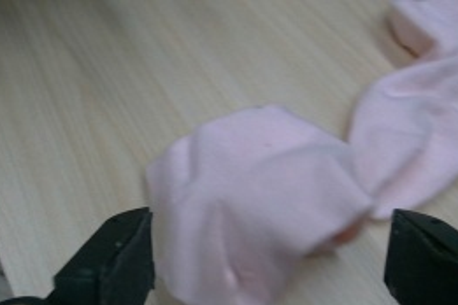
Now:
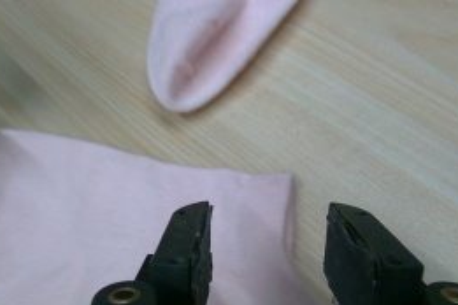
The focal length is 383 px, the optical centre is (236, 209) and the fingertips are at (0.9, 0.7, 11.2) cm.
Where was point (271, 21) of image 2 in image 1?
[455, 168]
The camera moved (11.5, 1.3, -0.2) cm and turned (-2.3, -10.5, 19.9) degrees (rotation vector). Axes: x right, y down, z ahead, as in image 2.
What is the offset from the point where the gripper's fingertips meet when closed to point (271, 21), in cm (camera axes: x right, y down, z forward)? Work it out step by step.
In image 1: (455, 168)
Lens distortion: small
Without the rotation = (455, 168) rotated by (2.3, 10.5, -19.9) degrees = (526, 50)
Shift in x = 526 - 271 = 255 px
Pixels from centre = 526 - 236 = 290 px
Depth = (focal length · move right - pixels from centre · move ahead) / shift = (383 · 11.5 - 290 · (-0.2)) / 255 = (4404.5 - (-58)) / 255 = 4462.5 / 255 = 17.5 cm
Right of the camera = (x - centre x) · depth / focal length = (271 - 236) · 17.5 / 383 = 1.6 cm
Down from the camera = (y - centre y) · depth / focal length = (21 - 209) · 17.5 / 383 = -8.6 cm
From the fingertips = (right, down, depth) - fingertips = (1.6, -8.6, 17.5) - (0.9, 0.7, 11.2) = (0.7, -9.3, 6.3) cm
Would closing now pinch that exact spot? no
